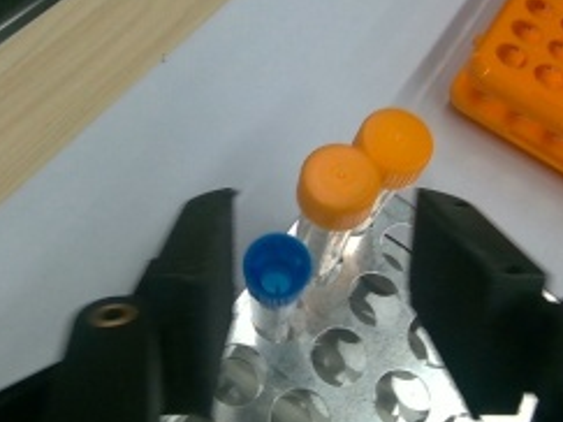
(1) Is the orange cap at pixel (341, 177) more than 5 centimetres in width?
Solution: no
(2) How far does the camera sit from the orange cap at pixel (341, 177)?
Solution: 5.0 inches
